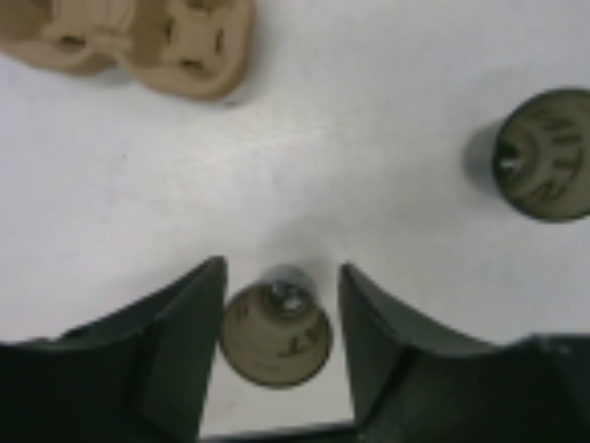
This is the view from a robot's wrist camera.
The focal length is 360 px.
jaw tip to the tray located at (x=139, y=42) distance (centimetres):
24.7
